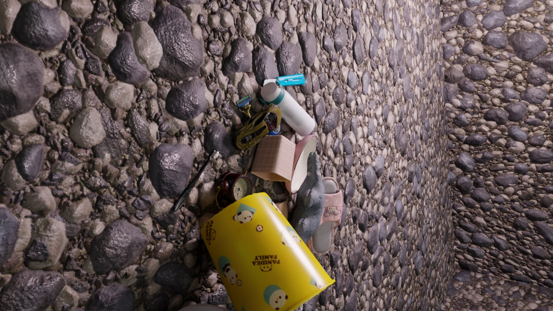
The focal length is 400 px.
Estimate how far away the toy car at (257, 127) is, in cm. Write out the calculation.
Edges: (234, 143), (280, 111)
Real span parallel to the image plane ≈ 14.9 cm
Apparent span = √((280 - 234)² + (143 - 111)²) = 56 px
Depth = focal length × real span / apparent span = 400 × 14.9 / 56 = 106.4 cm
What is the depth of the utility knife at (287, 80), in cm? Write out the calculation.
Edges: (263, 84), (304, 78)
Real span parallel to the image plane ≈ 12.4 cm
Apparent span = √((304 - 263)² + (84 - 78)²) = 41 px
Depth = focal length × real span / apparent span = 400 × 12.4 / 41 = 121.0 cm
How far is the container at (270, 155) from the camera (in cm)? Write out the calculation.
Edges: (273, 135), (273, 181)
Real span parallel to the image plane ≈ 12.7 cm
Apparent span = 181 - 135 = 46 px
Depth = focal length × real span / apparent span = 400 × 12.7 / 46 = 110.4 cm
